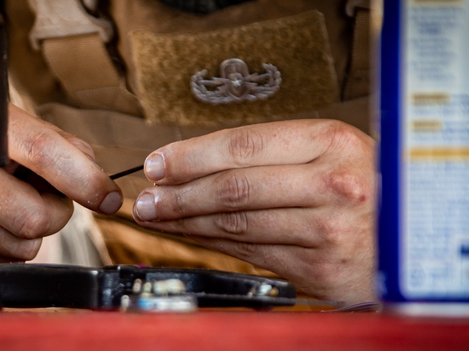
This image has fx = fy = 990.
Q1. What is the length of the embroidered badge at its widest or tallest, whichever is longer?
A1. 0.046 m.

Q2. What is the length of the velcro patch at its widest or tallest, whichever is longer?
A2. 0.099 m.

